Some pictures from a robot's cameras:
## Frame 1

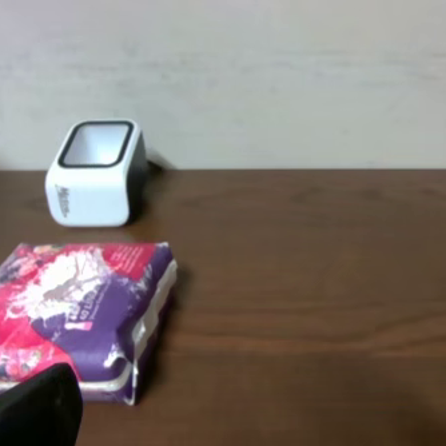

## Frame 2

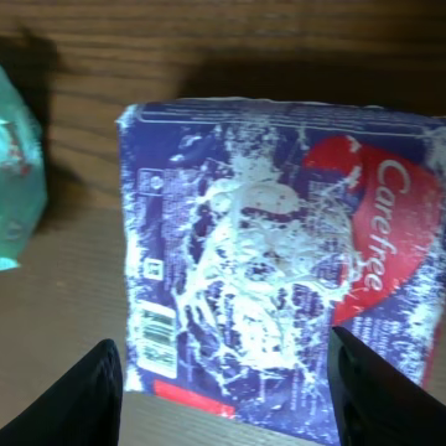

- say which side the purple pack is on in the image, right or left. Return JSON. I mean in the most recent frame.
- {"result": "right"}
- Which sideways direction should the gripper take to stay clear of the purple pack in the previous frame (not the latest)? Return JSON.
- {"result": "right"}
